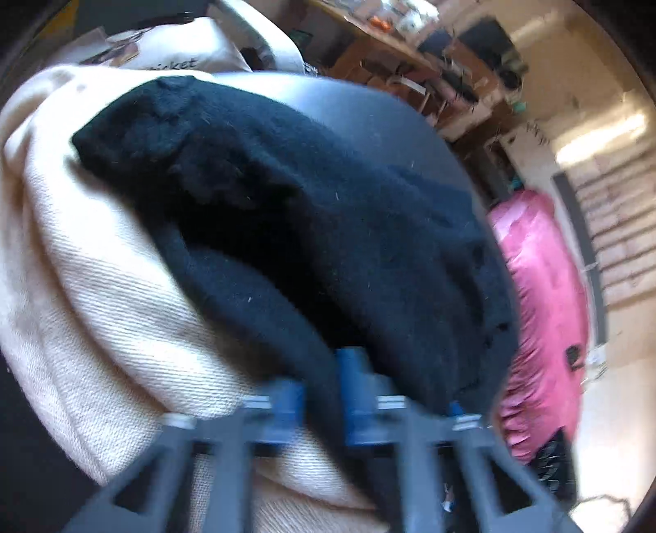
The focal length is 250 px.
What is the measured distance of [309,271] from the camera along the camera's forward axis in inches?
4.93

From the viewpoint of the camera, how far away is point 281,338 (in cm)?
10.1

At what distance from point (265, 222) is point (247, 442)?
0.096 metres

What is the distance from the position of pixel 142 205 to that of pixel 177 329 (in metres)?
0.062

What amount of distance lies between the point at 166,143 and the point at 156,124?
0.60 inches

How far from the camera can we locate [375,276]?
0.133m

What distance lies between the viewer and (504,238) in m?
0.709

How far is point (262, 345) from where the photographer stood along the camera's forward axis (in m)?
0.096

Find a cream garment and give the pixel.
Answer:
[102, 296]

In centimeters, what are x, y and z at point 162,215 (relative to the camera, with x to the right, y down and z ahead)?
(-7.5, -3.2, 9.6)

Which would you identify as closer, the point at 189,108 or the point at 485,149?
the point at 189,108

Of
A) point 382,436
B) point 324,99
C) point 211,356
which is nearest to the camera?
point 382,436

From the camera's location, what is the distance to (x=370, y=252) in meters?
0.135

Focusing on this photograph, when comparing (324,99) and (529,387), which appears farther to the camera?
(529,387)

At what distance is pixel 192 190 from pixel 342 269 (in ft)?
0.268

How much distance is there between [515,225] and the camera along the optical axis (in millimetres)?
796

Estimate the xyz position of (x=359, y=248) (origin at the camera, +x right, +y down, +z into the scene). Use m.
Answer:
(0.019, -0.019, 0.131)

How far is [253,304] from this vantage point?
0.103 metres

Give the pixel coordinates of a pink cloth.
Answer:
(545,312)
